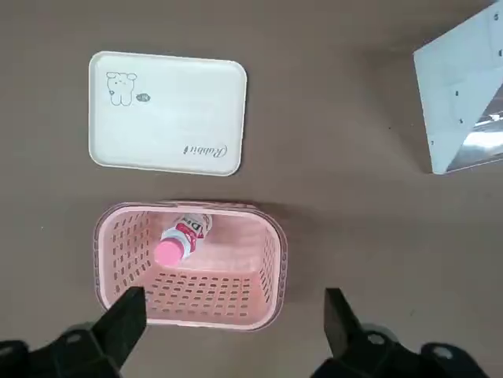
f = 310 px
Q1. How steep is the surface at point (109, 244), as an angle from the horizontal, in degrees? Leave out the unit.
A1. 83

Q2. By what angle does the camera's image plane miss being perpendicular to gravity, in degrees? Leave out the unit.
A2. 8

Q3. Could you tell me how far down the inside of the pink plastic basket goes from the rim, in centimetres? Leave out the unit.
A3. 17.1

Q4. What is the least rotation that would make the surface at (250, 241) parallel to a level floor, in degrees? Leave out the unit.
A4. 7

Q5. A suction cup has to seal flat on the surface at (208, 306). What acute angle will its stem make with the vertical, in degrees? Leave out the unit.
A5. 87

